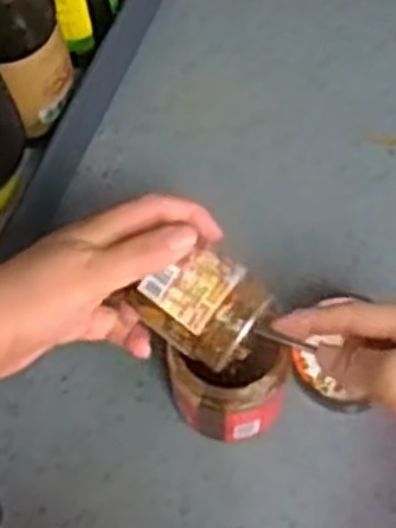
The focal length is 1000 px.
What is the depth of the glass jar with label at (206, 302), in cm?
51.8
